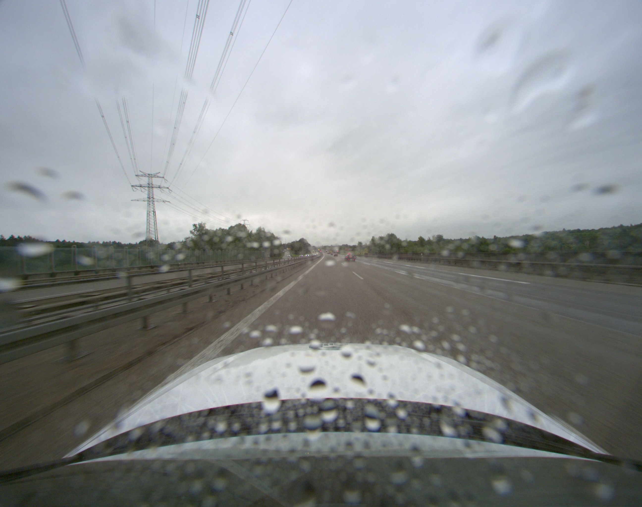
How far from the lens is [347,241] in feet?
144

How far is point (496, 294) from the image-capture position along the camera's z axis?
889 cm

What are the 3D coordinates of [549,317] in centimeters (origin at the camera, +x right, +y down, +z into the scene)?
(517, 150, 554)

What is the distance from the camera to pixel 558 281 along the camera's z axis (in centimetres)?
1230

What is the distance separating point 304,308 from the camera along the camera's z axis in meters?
6.98

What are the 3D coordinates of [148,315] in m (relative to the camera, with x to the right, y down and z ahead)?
(-3.24, 1.15, 4.41)

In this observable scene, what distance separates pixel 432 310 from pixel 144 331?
263 inches

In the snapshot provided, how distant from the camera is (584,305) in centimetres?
669

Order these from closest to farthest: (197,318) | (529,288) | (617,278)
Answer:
(197,318)
(529,288)
(617,278)

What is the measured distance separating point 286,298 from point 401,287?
558 centimetres

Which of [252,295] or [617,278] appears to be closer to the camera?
[252,295]

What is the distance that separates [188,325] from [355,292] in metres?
6.06

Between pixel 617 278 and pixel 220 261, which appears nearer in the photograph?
pixel 617 278

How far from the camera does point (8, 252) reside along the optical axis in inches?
741

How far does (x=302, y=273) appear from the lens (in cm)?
2016

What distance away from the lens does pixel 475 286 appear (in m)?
11.0

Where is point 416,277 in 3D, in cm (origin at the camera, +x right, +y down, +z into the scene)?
(592, 161, 1564)

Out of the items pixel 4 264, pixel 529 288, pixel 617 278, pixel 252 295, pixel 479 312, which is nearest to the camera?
pixel 479 312

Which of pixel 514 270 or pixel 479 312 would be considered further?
pixel 514 270

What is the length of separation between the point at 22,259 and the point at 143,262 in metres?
12.6

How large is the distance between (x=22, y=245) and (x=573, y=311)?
112 ft

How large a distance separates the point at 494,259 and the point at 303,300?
865 inches

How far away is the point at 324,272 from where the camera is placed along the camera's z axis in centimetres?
2117
